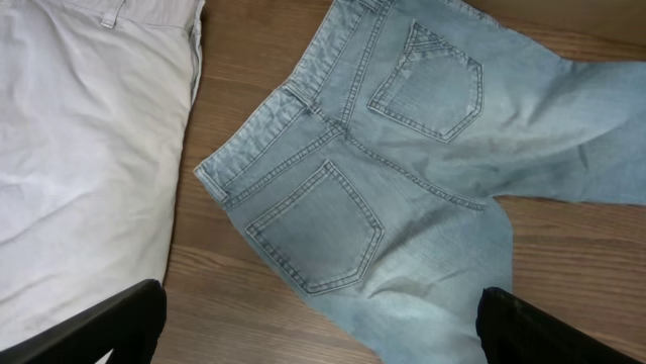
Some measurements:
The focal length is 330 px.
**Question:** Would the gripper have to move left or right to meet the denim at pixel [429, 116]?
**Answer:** right

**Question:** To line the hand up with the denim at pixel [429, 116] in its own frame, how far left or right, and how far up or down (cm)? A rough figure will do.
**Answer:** right: 13 centimetres / down: 4 centimetres

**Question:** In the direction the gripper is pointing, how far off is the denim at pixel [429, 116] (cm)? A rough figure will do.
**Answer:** 34 centimetres

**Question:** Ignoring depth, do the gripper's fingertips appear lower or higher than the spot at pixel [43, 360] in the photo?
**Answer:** higher

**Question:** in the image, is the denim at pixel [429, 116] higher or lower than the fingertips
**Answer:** higher

